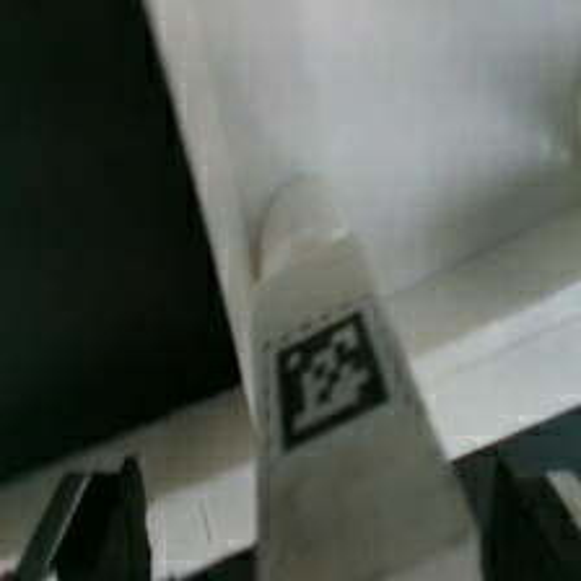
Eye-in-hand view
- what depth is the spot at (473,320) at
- I'd estimate 13.3 cm.
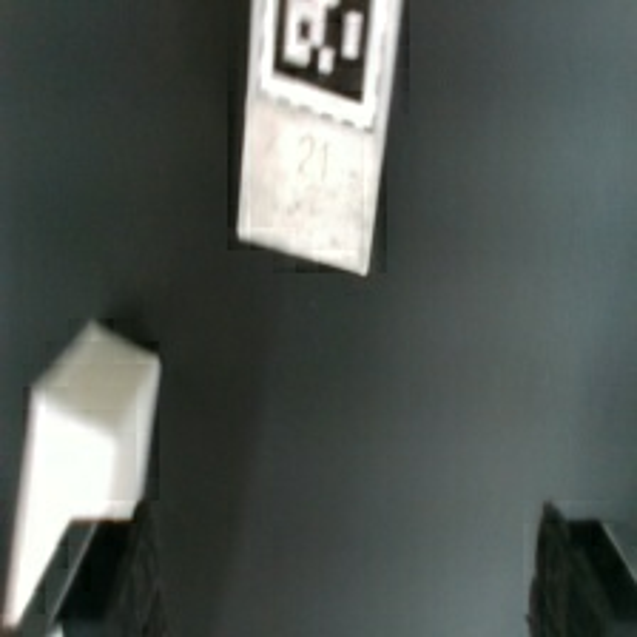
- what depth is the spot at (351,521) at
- I'd estimate 15.0 cm.
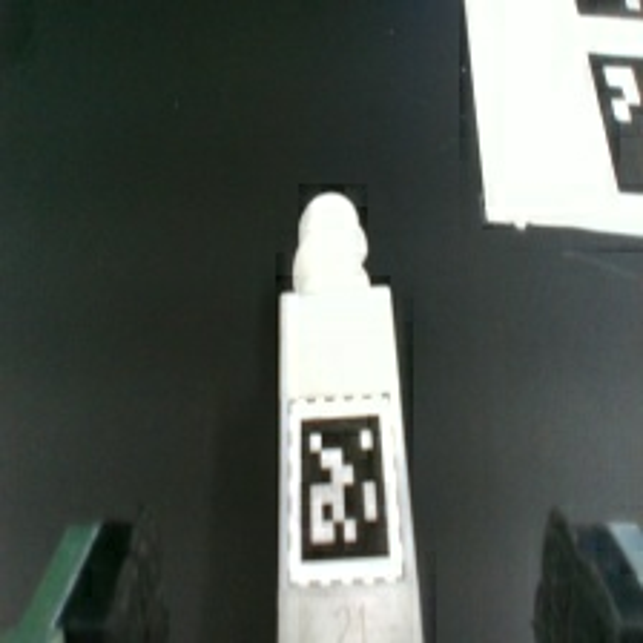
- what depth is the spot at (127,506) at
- I'd estimate 13.7 cm.
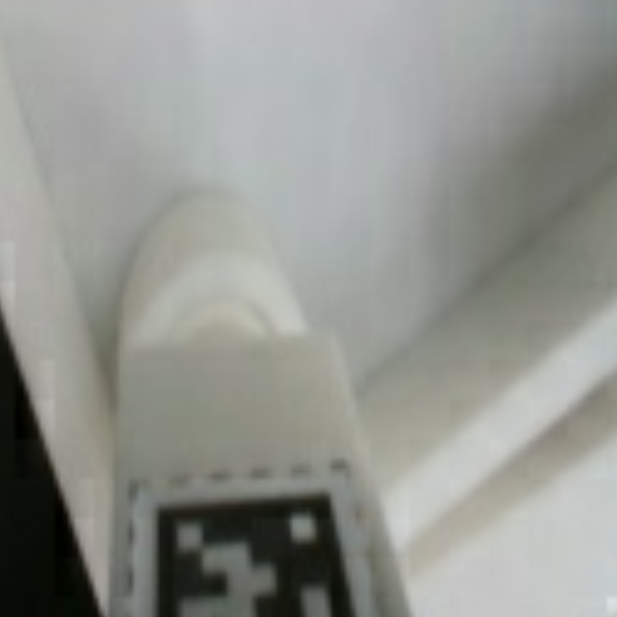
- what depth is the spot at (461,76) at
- I'd estimate 15.7 cm.
